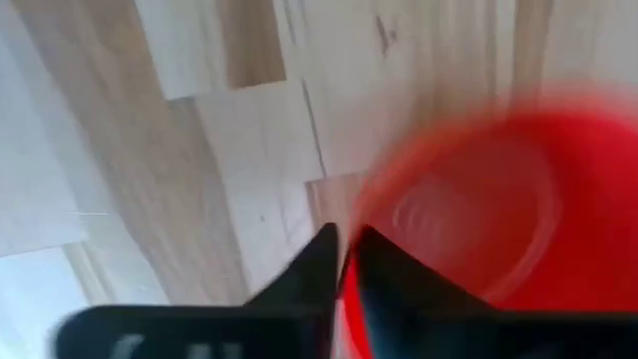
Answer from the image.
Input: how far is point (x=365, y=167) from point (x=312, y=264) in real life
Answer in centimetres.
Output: Approximately 7.1cm.
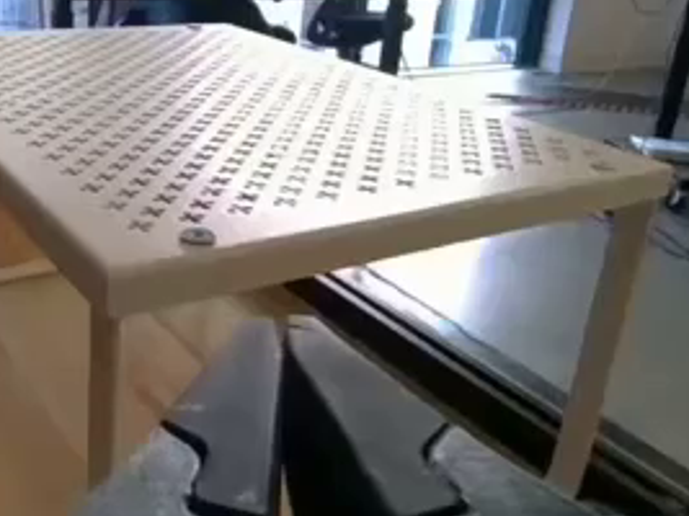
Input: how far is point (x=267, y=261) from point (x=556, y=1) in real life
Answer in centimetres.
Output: Approximately 524.7cm.
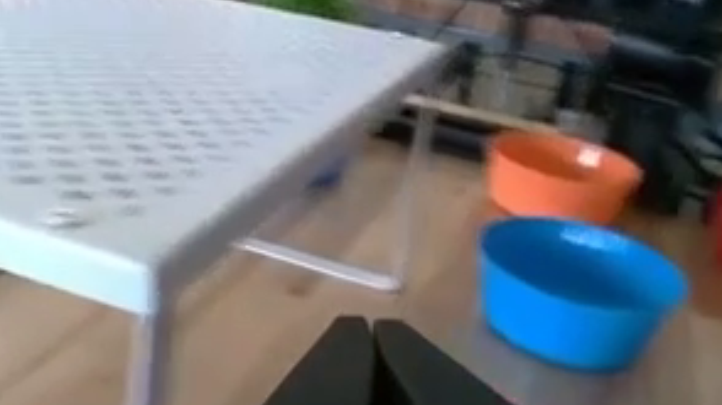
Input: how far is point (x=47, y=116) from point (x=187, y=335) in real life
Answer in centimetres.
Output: Approximately 20.1cm.
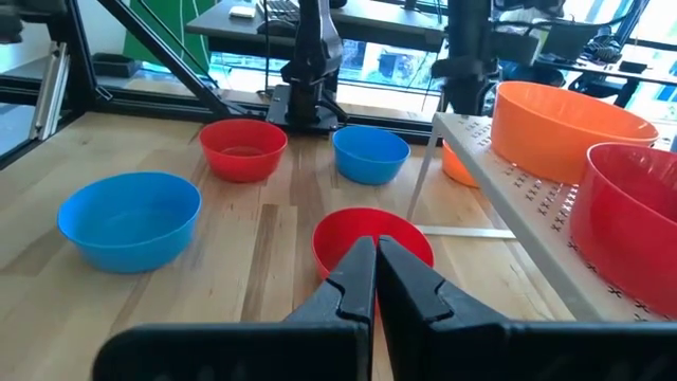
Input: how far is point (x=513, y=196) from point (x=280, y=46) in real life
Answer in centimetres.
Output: Approximately 89.6cm.
